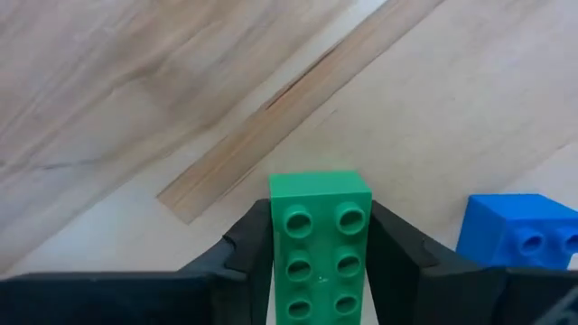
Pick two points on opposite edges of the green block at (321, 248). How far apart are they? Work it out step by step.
True size ≈ 2.9 cm
Edges: (274, 250), (365, 247)
Apparent size = √((365 - 274)² + (250 - 247)²) = 91 px
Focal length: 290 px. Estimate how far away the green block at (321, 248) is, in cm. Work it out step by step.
Depth = focal length × true size / apparent size = 290 × 2.9 / 91 = 9.2 cm
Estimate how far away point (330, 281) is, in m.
0.094
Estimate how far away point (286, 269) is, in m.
0.088
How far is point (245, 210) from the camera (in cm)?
10.6
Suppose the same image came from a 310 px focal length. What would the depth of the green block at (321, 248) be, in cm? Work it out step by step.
Depth = focal length × true size / apparent size = 310 × 2.9 / 91 = 9.9 cm
